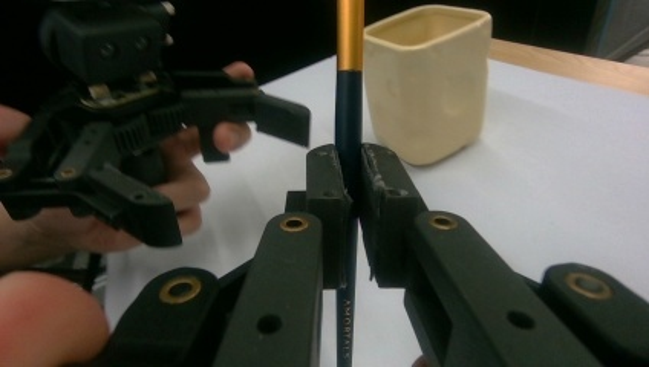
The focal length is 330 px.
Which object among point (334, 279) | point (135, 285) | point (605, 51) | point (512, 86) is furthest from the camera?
point (605, 51)

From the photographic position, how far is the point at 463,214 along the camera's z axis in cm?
24.9

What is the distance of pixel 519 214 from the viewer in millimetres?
238

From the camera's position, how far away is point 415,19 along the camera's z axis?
29.6 centimetres

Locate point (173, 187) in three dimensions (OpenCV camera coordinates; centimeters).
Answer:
(-9.7, 0.3, 21.4)

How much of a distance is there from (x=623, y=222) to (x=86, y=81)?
0.32 m

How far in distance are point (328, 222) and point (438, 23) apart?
27.7cm

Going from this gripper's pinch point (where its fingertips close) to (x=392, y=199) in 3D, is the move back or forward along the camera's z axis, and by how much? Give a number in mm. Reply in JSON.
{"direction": "back", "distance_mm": 34}

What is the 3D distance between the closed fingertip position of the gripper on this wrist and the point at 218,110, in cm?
11.8

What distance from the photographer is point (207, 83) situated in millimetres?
200

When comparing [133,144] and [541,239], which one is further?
[541,239]

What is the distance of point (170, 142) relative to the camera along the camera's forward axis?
0.23 metres

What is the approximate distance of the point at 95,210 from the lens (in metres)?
0.14

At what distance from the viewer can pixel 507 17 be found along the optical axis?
1.20m

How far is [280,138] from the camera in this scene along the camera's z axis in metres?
0.20

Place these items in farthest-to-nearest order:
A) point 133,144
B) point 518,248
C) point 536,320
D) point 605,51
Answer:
point 605,51
point 518,248
point 133,144
point 536,320

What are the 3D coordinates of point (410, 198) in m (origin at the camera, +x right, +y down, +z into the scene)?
(0.020, 0.003, 0.078)

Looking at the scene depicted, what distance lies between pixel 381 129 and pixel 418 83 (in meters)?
0.07

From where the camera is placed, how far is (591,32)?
1.26 metres

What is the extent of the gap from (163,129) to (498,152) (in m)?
0.27

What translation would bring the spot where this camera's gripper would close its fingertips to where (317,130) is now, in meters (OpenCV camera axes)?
(-0.016, -0.068, 0.280)

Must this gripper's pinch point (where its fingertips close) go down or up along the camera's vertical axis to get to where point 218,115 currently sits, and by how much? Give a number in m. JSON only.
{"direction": "up", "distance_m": 0.046}

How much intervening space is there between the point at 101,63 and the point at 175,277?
0.469ft

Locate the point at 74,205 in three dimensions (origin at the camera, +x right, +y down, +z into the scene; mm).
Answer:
(-108, 10, 143)

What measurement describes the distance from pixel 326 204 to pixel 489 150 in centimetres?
26.6

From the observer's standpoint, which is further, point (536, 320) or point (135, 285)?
point (135, 285)

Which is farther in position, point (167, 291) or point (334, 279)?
point (334, 279)
